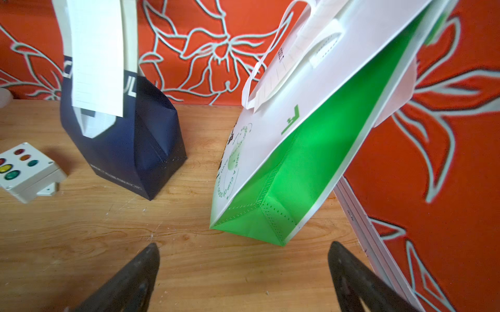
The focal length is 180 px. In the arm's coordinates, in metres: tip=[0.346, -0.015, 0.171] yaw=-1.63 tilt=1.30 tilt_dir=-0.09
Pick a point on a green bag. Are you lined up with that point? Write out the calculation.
Green bag: pixel (311, 162)
Where the gripper would land if lowered vertically: (231, 309)
Offset right in the image ≈ 0.064 m
Offset up in the image ≈ 0.081 m
Image right, in the arm's axes = (cos(yaw), sin(yaw)) = (cos(-1.63), sin(-1.63)) = (-0.059, -0.998)
Image up, in the arm's axes = (-sin(yaw), cos(yaw)) = (0.998, -0.059)
Move = offset right × image right + offset up × image up = 0.064 × (-0.059, -0.998) + 0.081 × (0.998, -0.059) = (0.077, -0.069) m
Goal = tip + move = (0.346, -0.015) + (0.077, -0.069) = (0.423, -0.084) m
Length of the move = √(0.077² + (-0.069)²) = 0.103 m
Lined up (within 0.02 m)? 0.103 ≥ 0.02, so no
